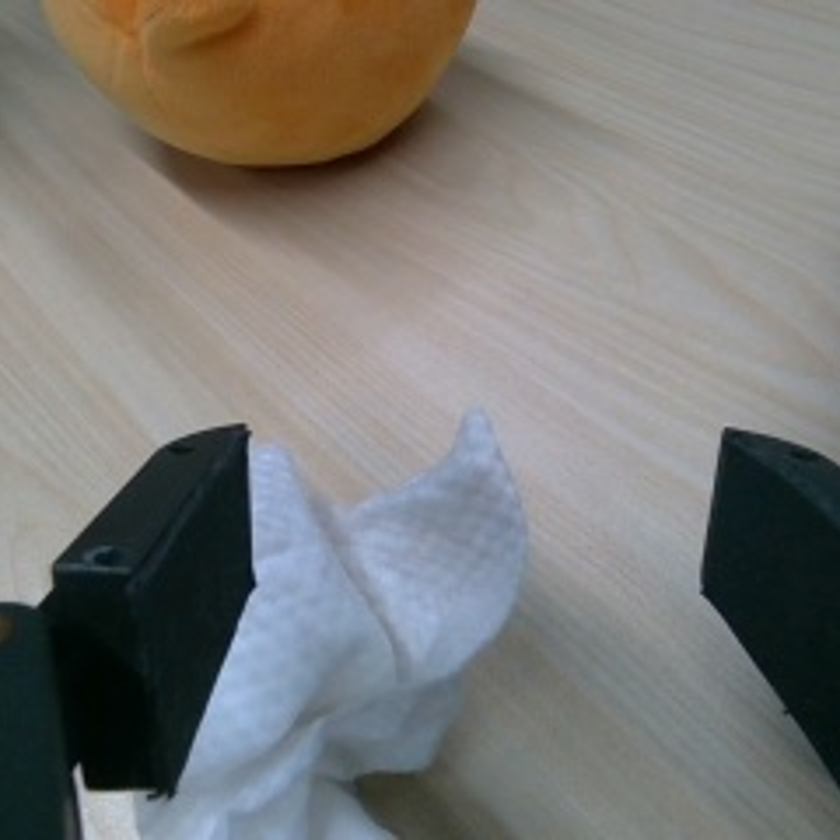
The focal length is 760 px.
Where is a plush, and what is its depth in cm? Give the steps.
Position in the image: (267, 82)
Edge pixels: (92, 82), (435, 82)
Apparent size = 435 − 92 = 343 px
Real size ≈ 10.2 cm
Depth = focal length × real size ÷ apparent size = 760 × 10.2 ÷ 343 = 22.6 cm
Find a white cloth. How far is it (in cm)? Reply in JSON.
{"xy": [386, 572], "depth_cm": 13.1}
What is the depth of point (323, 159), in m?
0.246
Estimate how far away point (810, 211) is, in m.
0.224
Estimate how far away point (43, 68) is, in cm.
33.0
